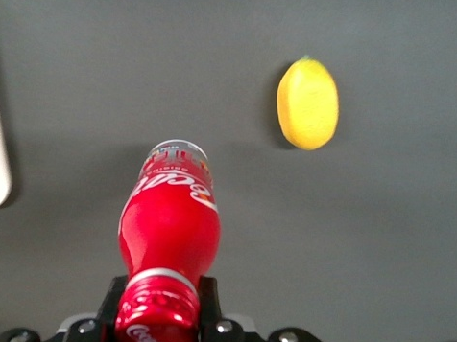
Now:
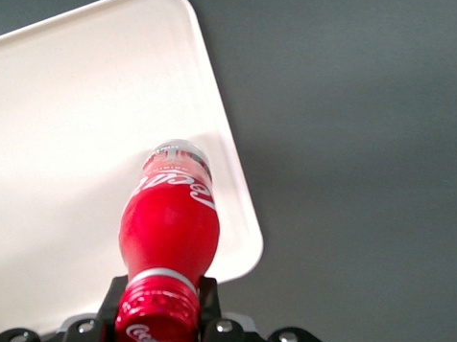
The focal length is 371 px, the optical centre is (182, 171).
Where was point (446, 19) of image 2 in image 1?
[197, 37]
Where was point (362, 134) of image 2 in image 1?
[112, 116]
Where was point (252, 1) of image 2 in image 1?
out of view
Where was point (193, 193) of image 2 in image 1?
moved
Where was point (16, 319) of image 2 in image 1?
out of view
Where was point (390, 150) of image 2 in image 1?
[134, 137]
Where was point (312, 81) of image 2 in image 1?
[74, 58]
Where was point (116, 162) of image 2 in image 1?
out of view
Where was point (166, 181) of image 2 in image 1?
moved
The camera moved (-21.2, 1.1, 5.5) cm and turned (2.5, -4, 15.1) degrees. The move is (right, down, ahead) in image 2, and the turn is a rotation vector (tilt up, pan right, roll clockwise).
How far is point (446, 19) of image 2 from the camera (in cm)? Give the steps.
In image 1: (197, 37)
Lens distortion: small
Corrected for the turn = (197, 37) rotated by (-2.5, 4, -15.1) degrees = (189, 52)
Parallax in x = 189 - 446 = -257 px
Pixels from centre = 189 - 182 = 7 px
Depth = (focal length · move right - pixels from centre · move ahead) / parallax = (371 · (-21.2) - 7 · 5.5) / (-257) = (-7865.2 - 38.5) / (-257) = -7903.7 / (-257) = 30.8 cm
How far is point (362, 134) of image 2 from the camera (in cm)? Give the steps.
In image 1: (112, 116)
Lens distortion: small
Corrected for the turn = (112, 116) rotated by (-2.5, 4, -15.1) degrees = (129, 149)
Parallax in x = 129 - 362 = -233 px
Pixels from centre = 129 - 182 = -53 px
Depth = (focal length · move right - pixels from centre · move ahead) / parallax = (371 · (-21.2) - (-53) · 5.5) / (-233) = (-7865.2 - (-291.5)) / (-233) = -7573.7 / (-233) = 32.5 cm
